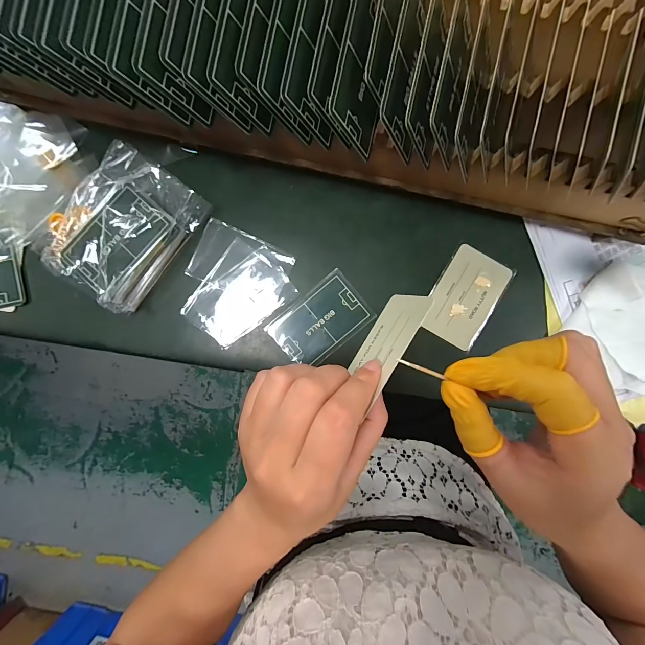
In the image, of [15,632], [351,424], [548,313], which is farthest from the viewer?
[15,632]

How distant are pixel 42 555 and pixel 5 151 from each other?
143.1 centimetres

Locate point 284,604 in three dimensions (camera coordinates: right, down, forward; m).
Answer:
(-0.024, 0.184, 0.196)

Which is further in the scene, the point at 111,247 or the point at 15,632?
the point at 15,632

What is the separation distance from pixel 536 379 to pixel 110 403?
124.7cm

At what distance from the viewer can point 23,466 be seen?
104.4cm

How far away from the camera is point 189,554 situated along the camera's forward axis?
237 mm

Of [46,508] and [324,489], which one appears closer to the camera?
[324,489]

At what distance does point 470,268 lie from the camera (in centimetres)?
27.5

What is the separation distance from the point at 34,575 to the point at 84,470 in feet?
1.395

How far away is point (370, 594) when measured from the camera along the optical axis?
0.194 metres

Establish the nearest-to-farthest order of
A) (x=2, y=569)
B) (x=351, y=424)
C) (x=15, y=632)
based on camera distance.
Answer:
(x=351, y=424) < (x=15, y=632) < (x=2, y=569)

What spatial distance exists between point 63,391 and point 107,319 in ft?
3.573

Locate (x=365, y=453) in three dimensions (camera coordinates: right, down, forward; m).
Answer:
(0.026, 0.078, 0.179)

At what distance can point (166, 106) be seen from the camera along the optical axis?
0.195 metres

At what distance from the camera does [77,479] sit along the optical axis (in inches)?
41.65

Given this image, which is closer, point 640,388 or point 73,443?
point 640,388

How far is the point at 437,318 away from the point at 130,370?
3.564 ft

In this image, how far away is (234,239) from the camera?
0.278 meters

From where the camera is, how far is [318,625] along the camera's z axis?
17.6 cm

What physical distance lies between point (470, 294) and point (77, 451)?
4.395 feet

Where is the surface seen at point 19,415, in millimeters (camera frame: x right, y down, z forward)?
(-1059, 326, 1054)

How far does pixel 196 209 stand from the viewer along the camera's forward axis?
273 millimetres
